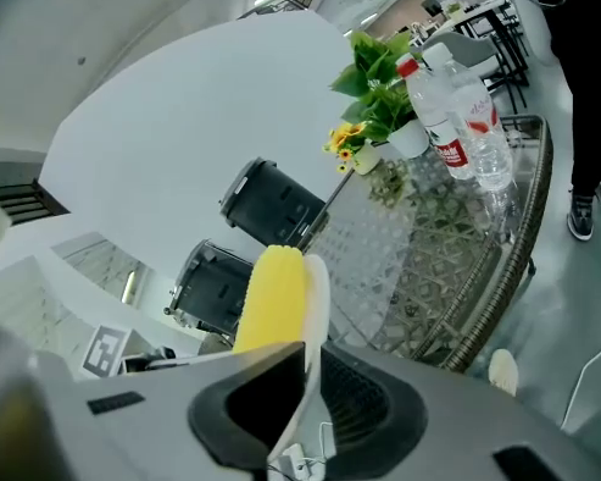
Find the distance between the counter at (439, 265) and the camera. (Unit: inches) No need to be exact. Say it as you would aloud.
Nine inches
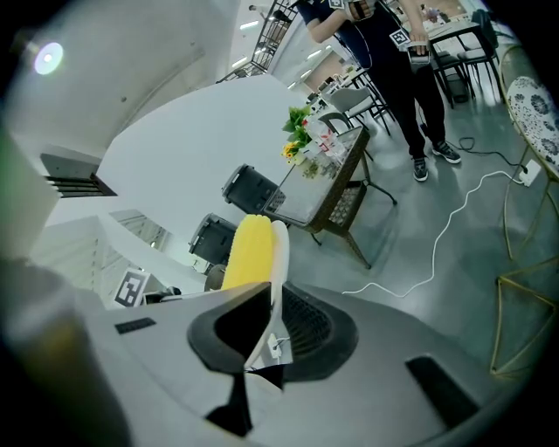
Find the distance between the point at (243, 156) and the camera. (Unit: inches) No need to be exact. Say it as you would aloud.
Seventy-nine inches
